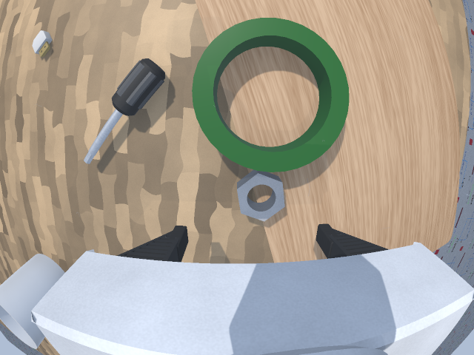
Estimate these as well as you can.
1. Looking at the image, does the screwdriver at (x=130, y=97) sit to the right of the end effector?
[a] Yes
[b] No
[b]
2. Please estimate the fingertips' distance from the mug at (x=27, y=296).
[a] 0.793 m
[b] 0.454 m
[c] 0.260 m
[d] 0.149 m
[c]
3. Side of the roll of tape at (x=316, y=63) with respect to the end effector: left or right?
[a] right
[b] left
[a]
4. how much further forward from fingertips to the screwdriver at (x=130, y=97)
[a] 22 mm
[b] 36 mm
[a]
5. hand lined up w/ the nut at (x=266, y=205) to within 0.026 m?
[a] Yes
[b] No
[a]
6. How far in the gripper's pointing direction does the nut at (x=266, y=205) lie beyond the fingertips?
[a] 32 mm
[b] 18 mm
[a]
